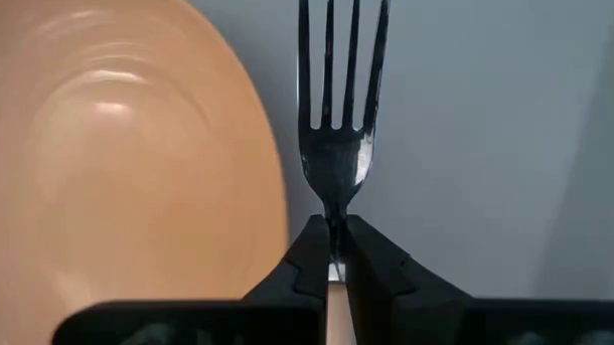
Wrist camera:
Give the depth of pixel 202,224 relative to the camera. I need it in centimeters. 17.1cm
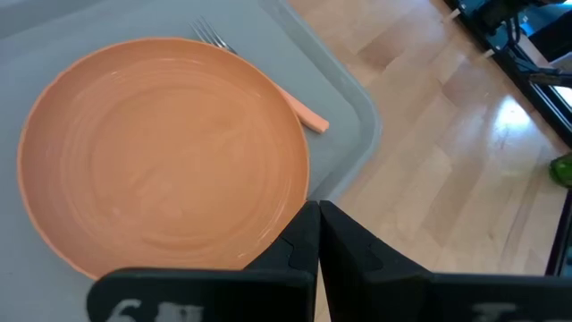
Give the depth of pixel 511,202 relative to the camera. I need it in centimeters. 49.7cm
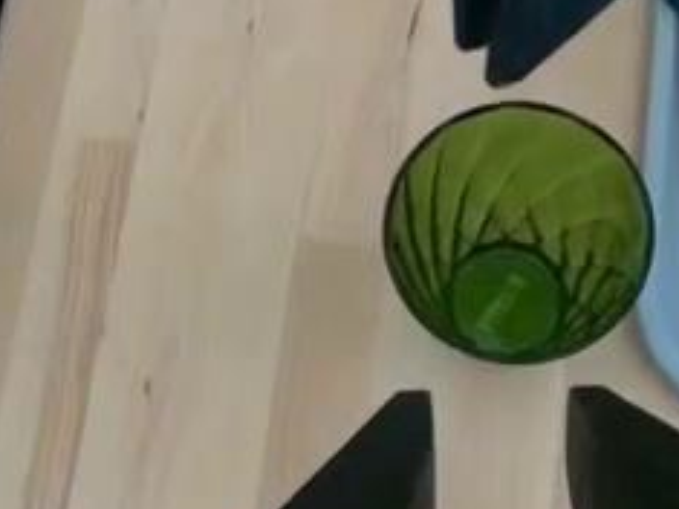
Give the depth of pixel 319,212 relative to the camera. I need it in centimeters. 48.3cm
